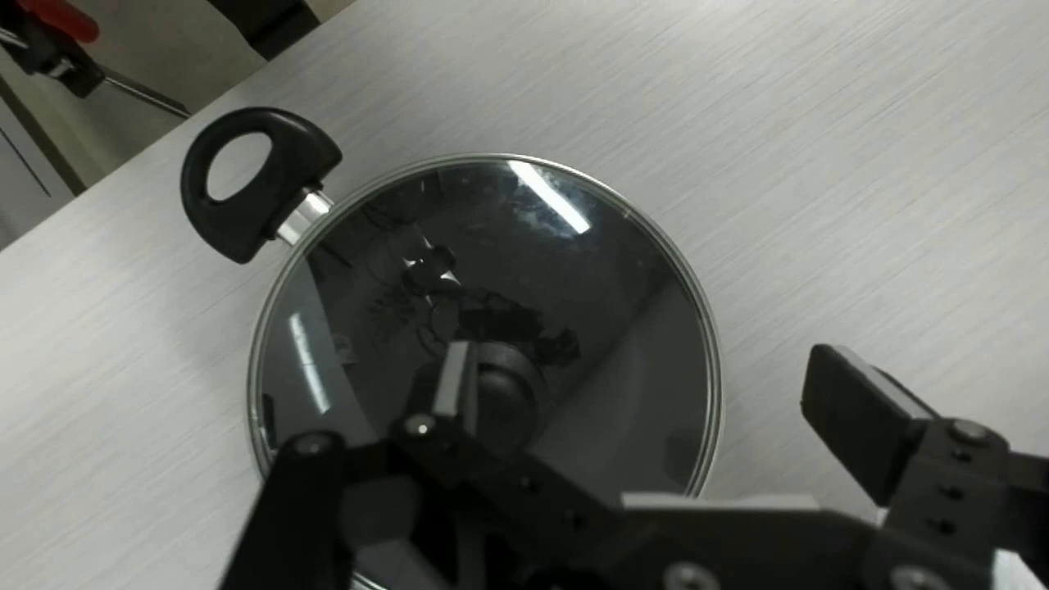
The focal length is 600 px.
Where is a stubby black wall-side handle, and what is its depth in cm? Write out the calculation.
Position in the image: (234, 222)
Edge pixels: (195, 229), (301, 117)
Size in pixels = sqrt((301 - 195)^2 + (229 - 117)^2) = 154 px
Real size ≈ 7.9 cm
Depth = focal length * real size / size in pixels = 600 * 7.9 / 154 = 30.8 cm
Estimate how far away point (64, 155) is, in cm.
122.4
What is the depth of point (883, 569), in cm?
7.4
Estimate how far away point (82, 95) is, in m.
0.386
